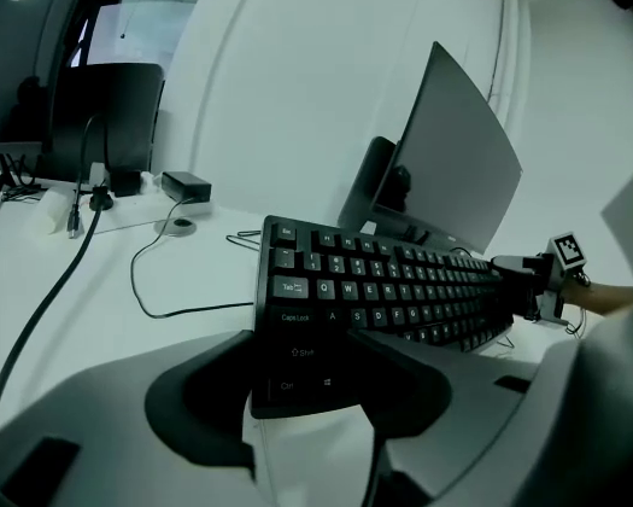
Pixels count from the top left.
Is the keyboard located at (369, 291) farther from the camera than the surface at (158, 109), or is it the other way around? The surface at (158, 109) sits farther back.
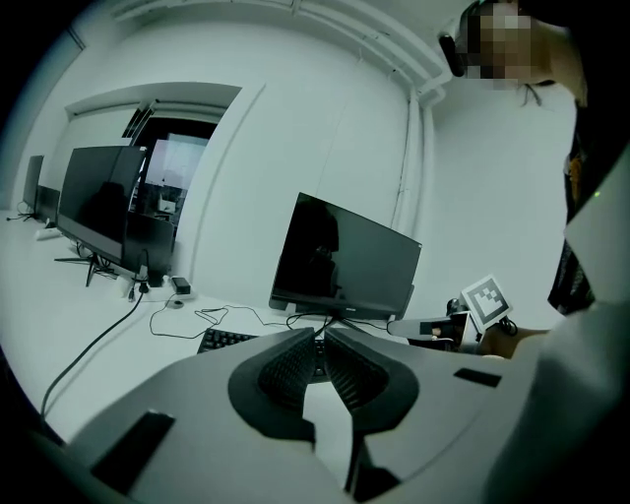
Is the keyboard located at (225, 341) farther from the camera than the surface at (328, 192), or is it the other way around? The surface at (328, 192) sits farther back.
